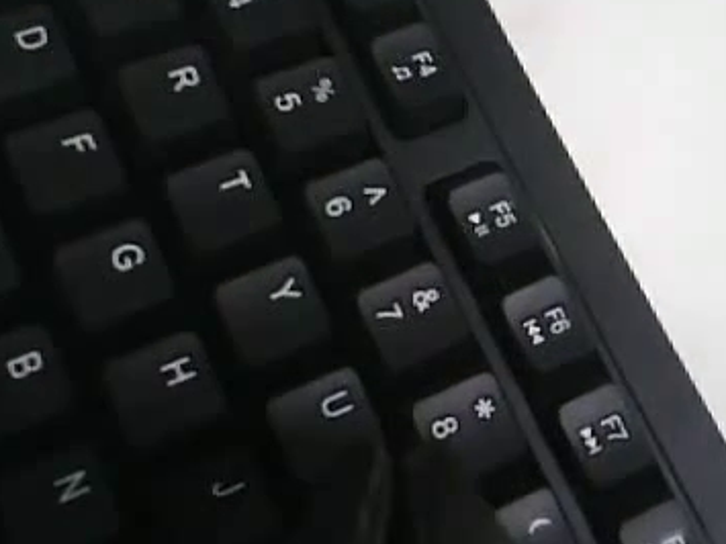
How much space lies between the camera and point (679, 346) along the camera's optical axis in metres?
0.18

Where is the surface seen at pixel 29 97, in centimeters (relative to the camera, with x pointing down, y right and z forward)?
(-2.6, -4.9, 15.2)

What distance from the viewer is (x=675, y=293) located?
0.18m

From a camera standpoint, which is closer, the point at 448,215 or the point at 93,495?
the point at 93,495

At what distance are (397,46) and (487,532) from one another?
94mm

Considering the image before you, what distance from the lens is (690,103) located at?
19.7 centimetres

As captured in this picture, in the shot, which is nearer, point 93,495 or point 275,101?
point 93,495

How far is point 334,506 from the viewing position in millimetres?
98

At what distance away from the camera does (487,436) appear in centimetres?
14.6

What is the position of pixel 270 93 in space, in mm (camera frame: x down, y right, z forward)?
(-28, -14, 158)

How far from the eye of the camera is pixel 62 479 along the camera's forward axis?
13.4cm

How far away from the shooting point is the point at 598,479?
0.15 m

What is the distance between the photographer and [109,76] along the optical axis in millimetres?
156

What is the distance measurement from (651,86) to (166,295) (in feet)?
0.35

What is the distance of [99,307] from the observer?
0.14 metres

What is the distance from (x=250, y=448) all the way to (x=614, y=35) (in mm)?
113

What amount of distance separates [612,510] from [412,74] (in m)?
0.07

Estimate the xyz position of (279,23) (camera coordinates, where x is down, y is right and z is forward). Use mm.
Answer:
(-40, -13, 162)

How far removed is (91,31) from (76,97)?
11 mm
